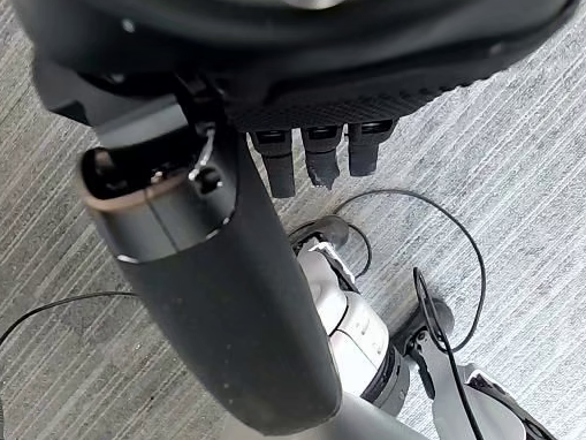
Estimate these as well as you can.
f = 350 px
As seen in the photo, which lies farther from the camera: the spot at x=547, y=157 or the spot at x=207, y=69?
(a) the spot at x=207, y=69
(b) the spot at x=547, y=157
b

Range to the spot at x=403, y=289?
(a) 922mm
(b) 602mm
b

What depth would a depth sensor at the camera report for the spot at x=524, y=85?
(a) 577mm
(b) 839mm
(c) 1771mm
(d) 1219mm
a

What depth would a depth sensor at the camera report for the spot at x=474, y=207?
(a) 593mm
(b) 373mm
a

